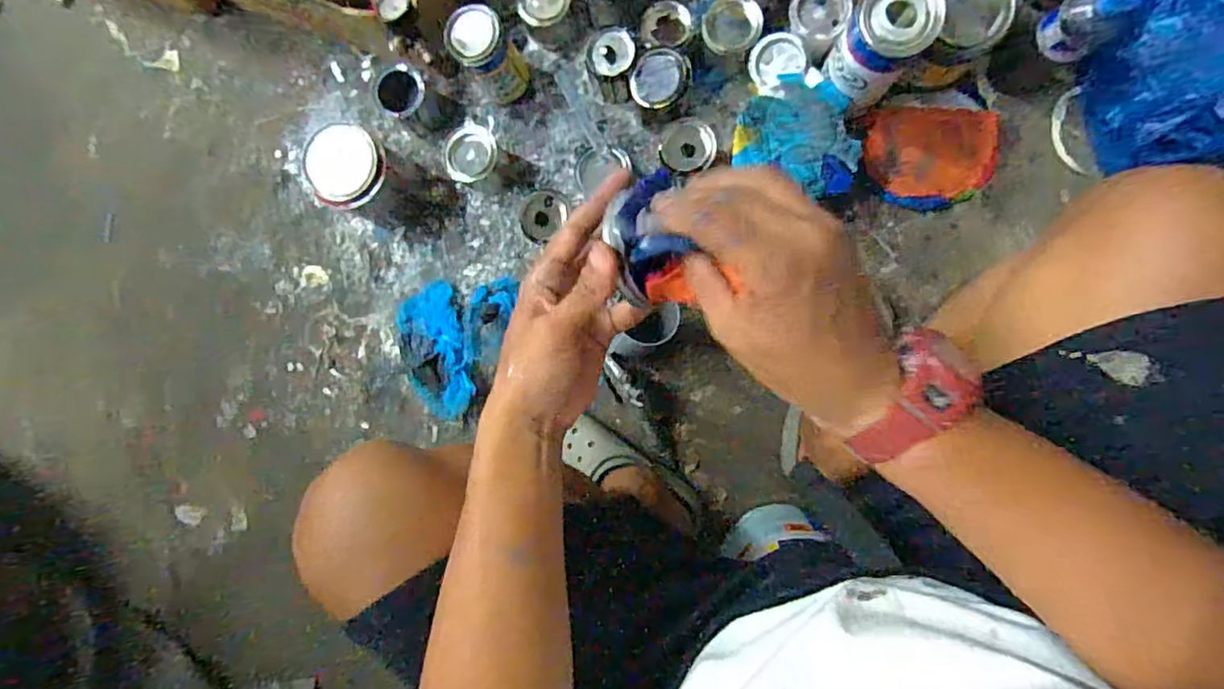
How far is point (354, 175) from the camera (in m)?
0.762
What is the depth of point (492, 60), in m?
0.746
